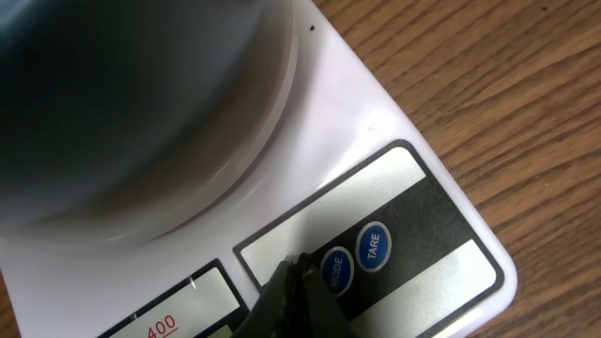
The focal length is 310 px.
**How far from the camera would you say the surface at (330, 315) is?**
6.2 centimeters

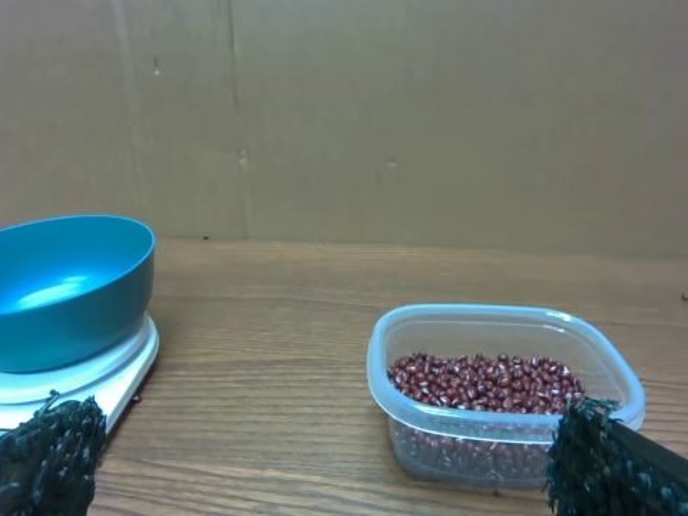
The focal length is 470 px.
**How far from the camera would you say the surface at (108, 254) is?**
42.7 centimeters

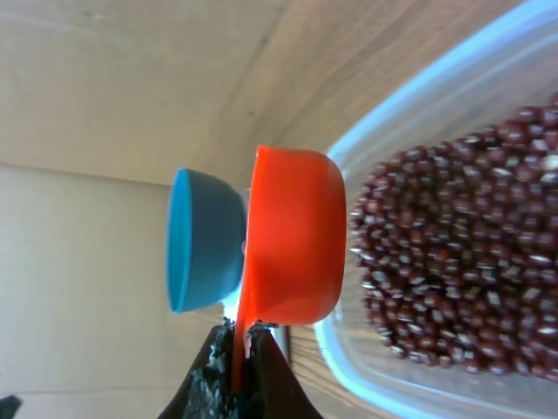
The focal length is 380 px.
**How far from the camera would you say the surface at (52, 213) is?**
107.8 centimeters

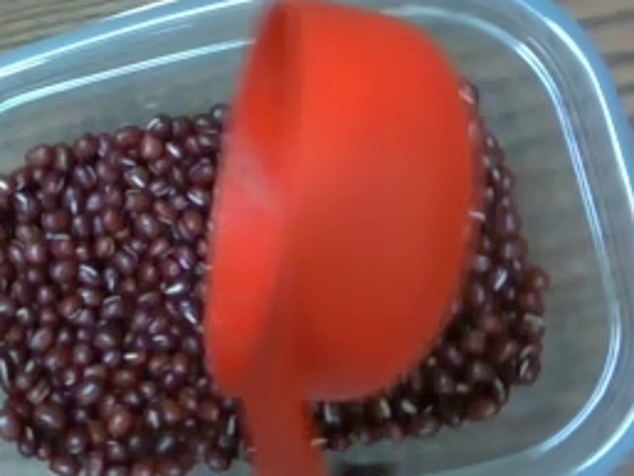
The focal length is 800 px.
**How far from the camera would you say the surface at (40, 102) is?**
17.2 centimeters

